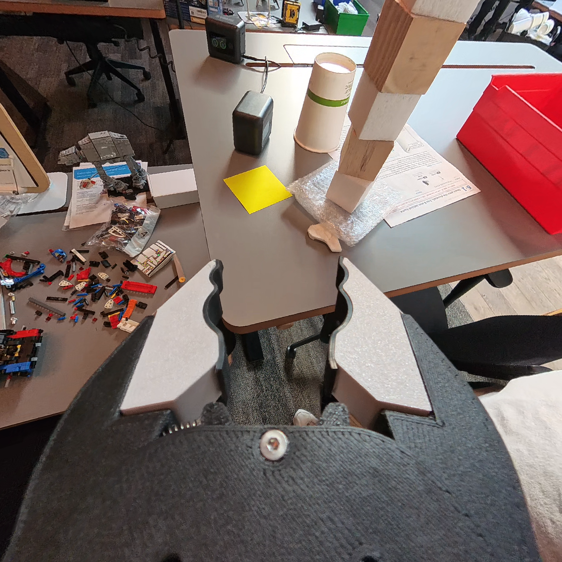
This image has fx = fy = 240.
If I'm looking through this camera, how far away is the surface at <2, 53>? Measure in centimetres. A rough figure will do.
220 centimetres.

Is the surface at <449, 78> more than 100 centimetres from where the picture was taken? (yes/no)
no

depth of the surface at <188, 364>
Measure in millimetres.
Approximately 72 millimetres.

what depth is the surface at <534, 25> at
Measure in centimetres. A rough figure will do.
Roughly 198 centimetres.

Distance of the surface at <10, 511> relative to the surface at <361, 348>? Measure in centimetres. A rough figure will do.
It comes to 92 centimetres.

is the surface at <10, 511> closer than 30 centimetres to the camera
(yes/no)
no

